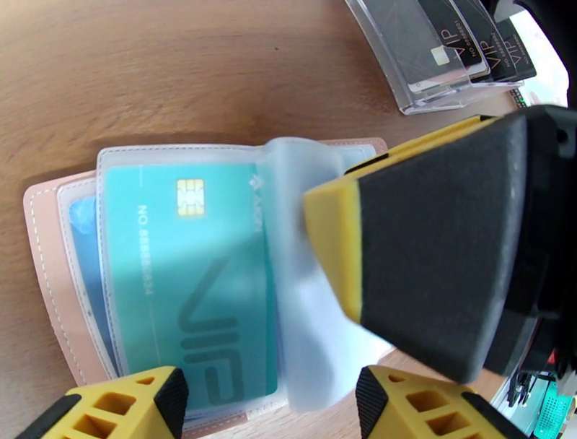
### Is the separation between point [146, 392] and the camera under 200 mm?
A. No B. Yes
B

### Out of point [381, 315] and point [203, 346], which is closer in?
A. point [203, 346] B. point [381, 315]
B

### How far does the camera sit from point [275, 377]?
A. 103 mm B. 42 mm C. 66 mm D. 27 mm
A

